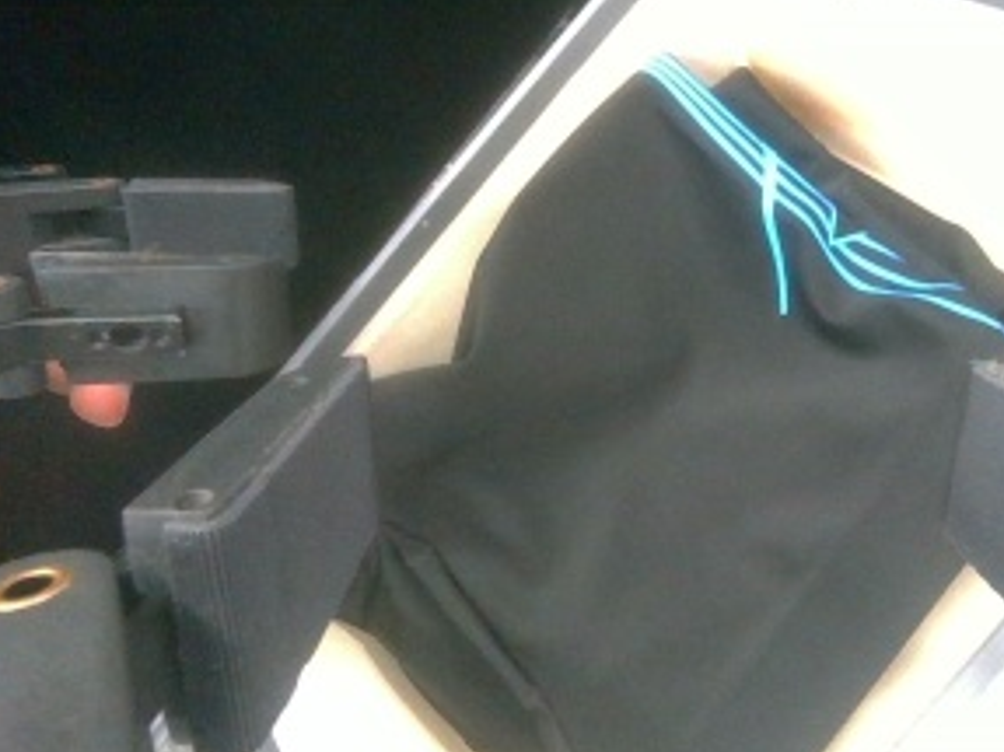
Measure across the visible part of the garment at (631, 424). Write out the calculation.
True size ≈ 15.2 cm
Endpoints: (470, 302), (908, 633)
Apparent size = √((908 − 470)² + (633 − 302)²) = 549 px
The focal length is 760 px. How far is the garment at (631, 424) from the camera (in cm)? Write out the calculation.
Distance = focal length × true size ÷ apparent size = 760 × 15.2 ÷ 549 = 21.0 cm
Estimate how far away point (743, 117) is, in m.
0.24
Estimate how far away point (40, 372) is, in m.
0.14
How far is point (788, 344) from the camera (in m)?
0.22
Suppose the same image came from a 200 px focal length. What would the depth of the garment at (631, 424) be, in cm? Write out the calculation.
Distance = focal length × true size ÷ apparent size = 200 × 15.2 ÷ 549 = 5.5 cm
